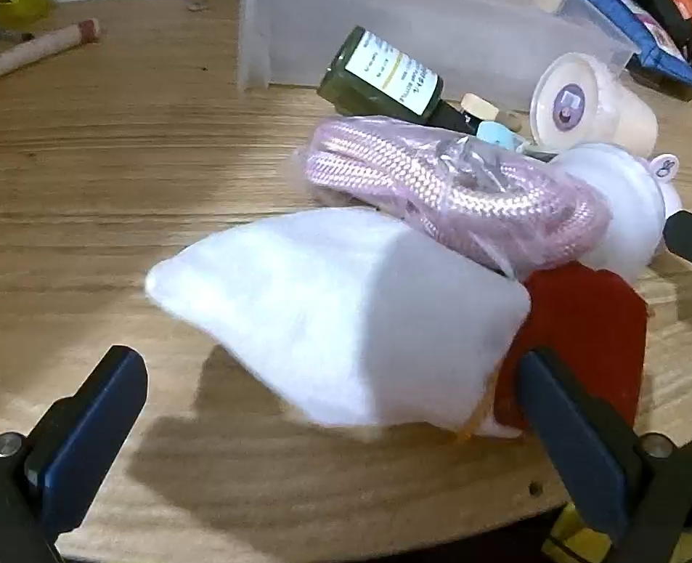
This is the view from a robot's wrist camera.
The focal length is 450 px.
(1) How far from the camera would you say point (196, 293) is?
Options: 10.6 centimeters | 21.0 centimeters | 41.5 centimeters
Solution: 10.6 centimeters
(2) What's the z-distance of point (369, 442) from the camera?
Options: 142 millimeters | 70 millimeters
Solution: 142 millimeters
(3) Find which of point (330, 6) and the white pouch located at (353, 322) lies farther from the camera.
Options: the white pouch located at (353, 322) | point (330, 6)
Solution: point (330, 6)
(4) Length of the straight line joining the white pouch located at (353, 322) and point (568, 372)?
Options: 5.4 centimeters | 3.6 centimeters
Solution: 5.4 centimeters
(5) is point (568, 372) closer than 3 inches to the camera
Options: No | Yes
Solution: No
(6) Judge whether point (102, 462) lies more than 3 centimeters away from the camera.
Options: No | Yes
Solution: Yes
